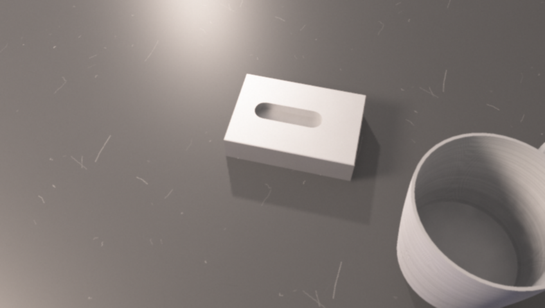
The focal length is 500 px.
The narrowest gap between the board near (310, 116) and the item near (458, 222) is 39mm.
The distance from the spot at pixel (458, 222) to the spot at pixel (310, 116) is 112mm.
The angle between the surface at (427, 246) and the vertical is 2 degrees.
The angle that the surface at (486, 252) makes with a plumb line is 90 degrees.
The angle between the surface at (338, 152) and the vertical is 90 degrees.
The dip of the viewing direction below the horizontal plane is 57 degrees.
